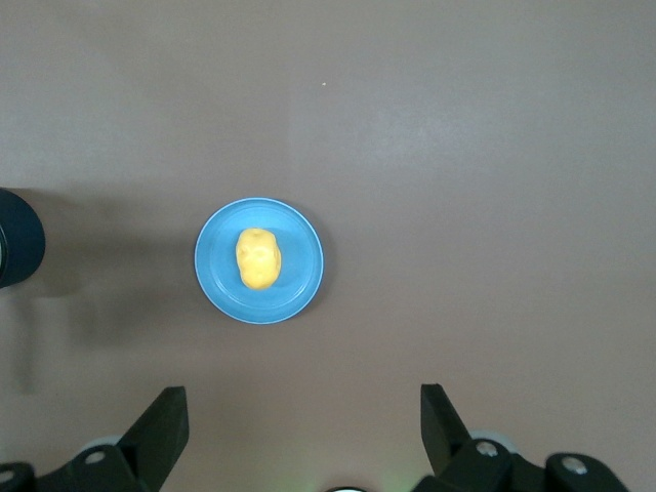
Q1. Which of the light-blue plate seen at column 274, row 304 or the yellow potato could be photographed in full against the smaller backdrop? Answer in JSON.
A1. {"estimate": "the yellow potato"}

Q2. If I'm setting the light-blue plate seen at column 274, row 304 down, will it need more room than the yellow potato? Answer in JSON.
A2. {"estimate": "yes"}

